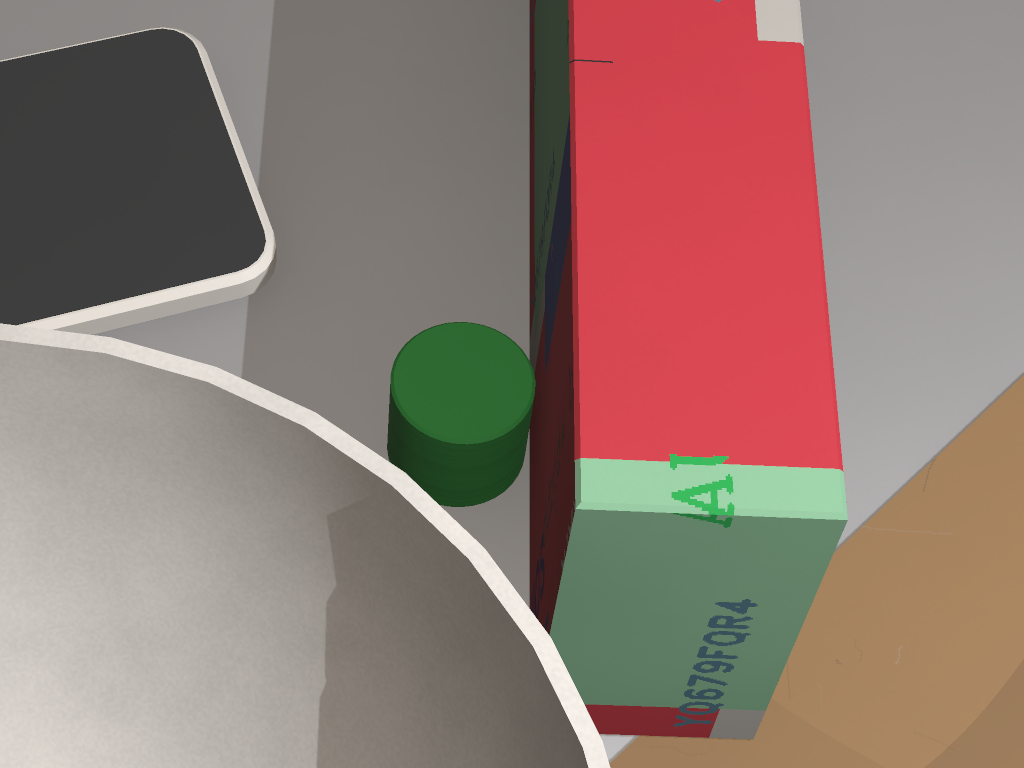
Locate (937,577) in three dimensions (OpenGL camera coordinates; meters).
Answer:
(0.081, -0.037, -0.406)

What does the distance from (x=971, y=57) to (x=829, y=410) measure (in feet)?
0.601

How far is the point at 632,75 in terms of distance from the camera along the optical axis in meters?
0.358

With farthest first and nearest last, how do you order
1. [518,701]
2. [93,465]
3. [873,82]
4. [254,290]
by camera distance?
[873,82], [254,290], [93,465], [518,701]

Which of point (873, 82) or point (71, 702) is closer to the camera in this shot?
point (71, 702)

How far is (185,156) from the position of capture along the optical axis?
0.438m

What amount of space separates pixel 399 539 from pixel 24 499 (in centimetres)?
6.8

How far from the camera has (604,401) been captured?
32.2 cm

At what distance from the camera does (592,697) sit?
0.369m

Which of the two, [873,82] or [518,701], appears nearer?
[518,701]

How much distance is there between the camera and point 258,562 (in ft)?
1.130

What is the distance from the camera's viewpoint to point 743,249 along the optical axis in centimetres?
34.0

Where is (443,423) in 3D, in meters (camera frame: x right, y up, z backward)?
(-0.013, -0.007, -0.389)

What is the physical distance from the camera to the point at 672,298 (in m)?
0.334

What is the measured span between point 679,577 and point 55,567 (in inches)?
4.13

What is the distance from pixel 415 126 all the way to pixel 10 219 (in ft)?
0.291

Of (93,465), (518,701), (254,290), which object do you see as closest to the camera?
(518,701)

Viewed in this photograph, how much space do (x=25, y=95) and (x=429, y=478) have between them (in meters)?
0.124

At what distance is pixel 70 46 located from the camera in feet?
1.482

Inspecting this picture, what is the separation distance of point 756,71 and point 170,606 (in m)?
0.134

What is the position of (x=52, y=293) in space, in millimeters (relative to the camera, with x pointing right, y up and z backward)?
(-90, 18, -417)

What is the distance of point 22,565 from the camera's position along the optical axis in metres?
0.354

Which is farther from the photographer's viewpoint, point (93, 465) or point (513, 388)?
point (513, 388)
